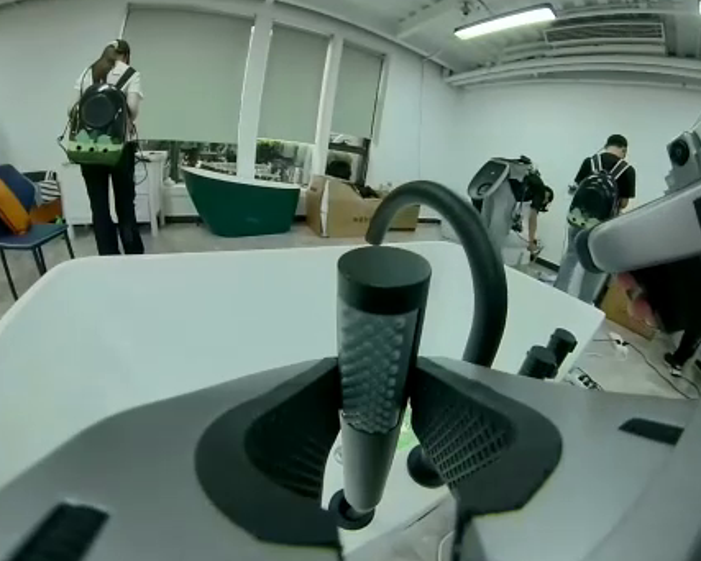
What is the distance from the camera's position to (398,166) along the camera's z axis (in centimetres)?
332.0

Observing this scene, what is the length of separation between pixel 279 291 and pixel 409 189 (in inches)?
25.02

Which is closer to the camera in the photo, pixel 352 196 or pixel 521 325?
pixel 521 325

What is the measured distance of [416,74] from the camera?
272.9 cm

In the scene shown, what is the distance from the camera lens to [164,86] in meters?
1.797

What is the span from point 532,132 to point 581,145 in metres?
0.693

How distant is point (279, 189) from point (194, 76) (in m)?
1.646

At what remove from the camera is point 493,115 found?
2.772 meters

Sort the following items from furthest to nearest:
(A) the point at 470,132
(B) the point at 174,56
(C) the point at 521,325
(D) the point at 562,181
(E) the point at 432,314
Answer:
(A) the point at 470,132
(D) the point at 562,181
(B) the point at 174,56
(E) the point at 432,314
(C) the point at 521,325

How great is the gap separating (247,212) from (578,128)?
3830 millimetres

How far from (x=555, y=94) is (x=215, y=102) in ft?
13.444

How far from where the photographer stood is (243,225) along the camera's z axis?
227.0cm

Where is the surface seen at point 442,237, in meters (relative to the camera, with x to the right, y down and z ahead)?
(1.305, -0.600, 3.325)

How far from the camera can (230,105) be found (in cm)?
220.9

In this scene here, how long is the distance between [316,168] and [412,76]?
6.544ft

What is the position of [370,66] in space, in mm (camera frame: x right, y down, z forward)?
(210, -2800, 2522)

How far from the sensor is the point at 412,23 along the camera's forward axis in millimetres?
1871

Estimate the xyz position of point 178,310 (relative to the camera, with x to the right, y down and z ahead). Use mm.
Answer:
(-480, 97, 634)

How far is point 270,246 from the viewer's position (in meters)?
2.218

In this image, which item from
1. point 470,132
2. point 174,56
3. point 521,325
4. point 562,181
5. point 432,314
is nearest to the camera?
point 521,325

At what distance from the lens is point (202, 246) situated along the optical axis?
202.4 centimetres
